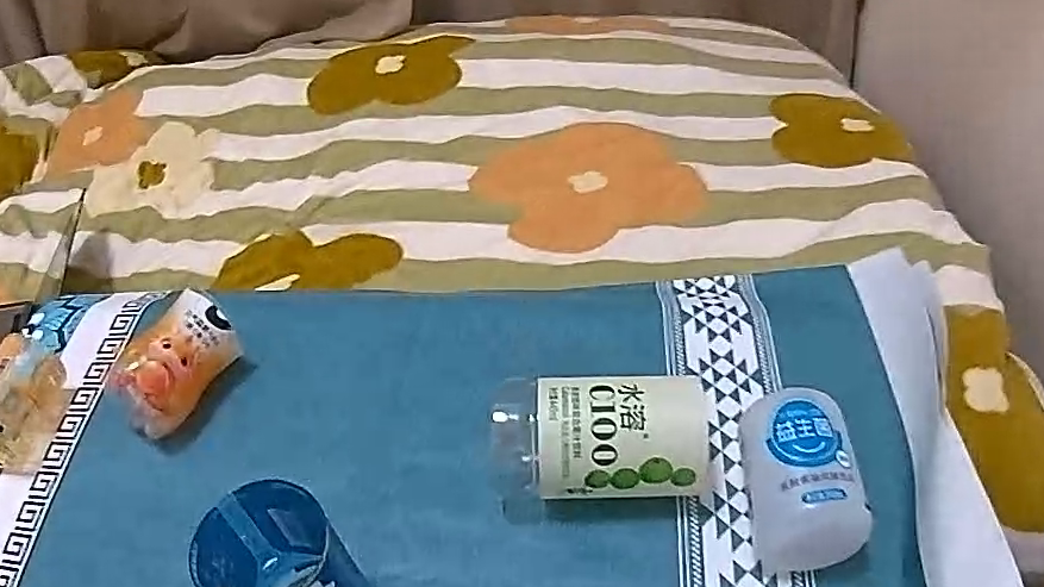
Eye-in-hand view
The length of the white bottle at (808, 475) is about 9 centimetres.
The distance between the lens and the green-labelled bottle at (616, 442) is 35 centimetres.
